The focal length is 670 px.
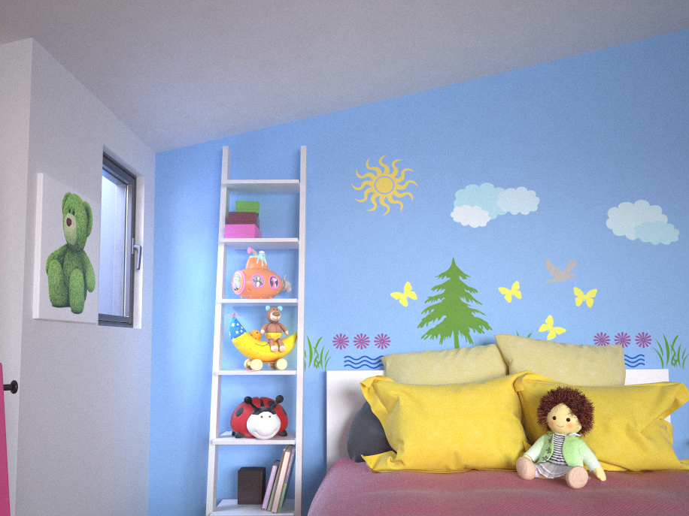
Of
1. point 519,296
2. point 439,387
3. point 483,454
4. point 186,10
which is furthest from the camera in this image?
point 519,296

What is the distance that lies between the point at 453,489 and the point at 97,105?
187cm

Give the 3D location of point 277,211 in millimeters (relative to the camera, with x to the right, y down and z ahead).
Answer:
(-316, -220, 3182)

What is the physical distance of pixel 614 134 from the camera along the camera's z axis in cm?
320

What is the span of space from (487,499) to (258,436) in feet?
3.59

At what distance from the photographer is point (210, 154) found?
322 centimetres

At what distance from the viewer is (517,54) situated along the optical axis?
3.07 meters

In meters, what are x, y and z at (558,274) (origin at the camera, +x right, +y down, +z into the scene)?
(1.01, 0.08, 3.12)

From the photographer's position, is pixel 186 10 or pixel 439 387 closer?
pixel 186 10

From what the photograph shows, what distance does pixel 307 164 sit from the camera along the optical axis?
3.18m

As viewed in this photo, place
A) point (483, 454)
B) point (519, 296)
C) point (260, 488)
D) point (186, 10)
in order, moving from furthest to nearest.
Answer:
point (519, 296)
point (260, 488)
point (483, 454)
point (186, 10)

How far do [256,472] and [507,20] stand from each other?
214 cm

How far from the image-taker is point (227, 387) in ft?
10.1

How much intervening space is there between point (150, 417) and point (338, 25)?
6.27 feet

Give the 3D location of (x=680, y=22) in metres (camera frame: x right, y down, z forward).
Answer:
(1.58, -1.10, 3.16)

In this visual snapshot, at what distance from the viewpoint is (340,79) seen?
9.43 feet

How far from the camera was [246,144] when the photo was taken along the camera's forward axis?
10.6 ft

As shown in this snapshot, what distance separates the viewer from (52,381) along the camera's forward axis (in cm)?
210

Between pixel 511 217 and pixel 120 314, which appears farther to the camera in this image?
pixel 511 217

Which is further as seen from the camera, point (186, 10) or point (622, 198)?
point (622, 198)

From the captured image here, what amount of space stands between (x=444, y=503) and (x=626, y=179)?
198cm

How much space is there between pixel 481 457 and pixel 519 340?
670 millimetres

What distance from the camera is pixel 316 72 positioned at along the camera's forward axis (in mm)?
2750
